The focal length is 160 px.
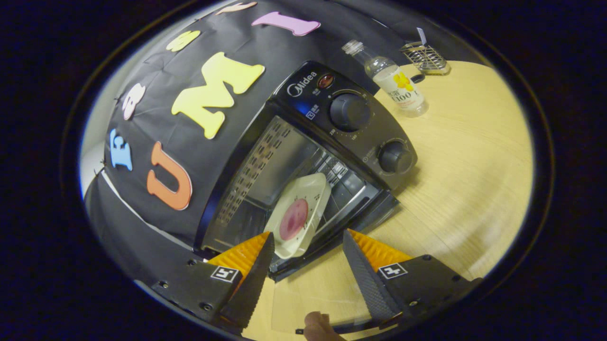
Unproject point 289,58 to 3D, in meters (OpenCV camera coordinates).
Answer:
(-0.052, -0.444, 0.377)

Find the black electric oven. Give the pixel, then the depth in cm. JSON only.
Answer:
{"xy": [351, 122], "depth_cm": 10.9}

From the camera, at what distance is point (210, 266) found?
0.206ft

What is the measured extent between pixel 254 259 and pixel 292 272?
17.3 centimetres

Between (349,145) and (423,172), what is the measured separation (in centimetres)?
12.9

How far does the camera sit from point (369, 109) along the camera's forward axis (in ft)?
0.358

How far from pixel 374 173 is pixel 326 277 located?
189 millimetres

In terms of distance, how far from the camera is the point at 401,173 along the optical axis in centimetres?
13.4

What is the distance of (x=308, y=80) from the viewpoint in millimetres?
99

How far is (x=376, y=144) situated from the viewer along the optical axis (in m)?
0.131

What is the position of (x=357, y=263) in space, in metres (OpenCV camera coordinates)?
(0.040, 0.077, 0.092)

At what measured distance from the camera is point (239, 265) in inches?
3.09

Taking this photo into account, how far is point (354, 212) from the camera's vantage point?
183mm

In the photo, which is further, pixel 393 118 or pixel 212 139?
pixel 212 139

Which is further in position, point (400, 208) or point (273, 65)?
point (273, 65)

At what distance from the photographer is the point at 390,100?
1.019 feet

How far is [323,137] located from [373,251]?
11.4 centimetres
